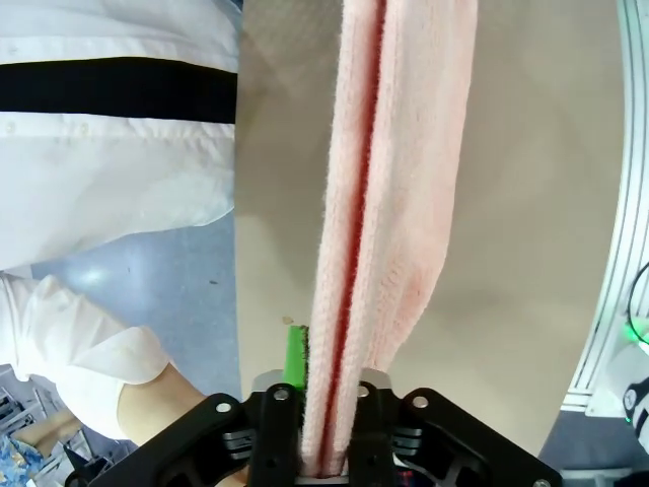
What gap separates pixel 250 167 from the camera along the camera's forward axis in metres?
0.574

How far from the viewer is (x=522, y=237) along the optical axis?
0.463m

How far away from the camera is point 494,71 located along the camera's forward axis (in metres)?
0.422

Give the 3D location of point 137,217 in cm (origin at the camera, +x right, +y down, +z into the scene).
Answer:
(-25.6, -4.4, 46.3)

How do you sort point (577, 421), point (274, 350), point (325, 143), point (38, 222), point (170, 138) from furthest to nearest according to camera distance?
point (577, 421) → point (274, 350) → point (325, 143) → point (170, 138) → point (38, 222)

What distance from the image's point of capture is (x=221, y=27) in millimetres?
500

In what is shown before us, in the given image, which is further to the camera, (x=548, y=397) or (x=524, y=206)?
(x=548, y=397)

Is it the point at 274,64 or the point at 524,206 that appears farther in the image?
the point at 274,64

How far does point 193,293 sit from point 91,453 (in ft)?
9.276

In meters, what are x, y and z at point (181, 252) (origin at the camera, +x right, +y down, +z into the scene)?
(-0.731, 0.015, 1.802)

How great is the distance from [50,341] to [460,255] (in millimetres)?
546

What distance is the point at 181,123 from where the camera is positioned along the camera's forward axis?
450 millimetres

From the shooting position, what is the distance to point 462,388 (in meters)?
0.543

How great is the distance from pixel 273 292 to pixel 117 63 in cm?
42.7

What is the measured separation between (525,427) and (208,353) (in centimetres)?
172.5

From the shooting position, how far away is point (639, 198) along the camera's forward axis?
0.490 m

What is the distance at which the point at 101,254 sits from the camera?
205.2cm

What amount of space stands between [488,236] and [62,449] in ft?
12.662

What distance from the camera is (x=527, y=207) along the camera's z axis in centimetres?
45.1

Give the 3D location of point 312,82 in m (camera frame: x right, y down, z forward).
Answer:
(-0.015, -0.247, 0.509)

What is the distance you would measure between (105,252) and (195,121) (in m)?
1.968

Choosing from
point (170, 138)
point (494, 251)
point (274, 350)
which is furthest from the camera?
point (274, 350)
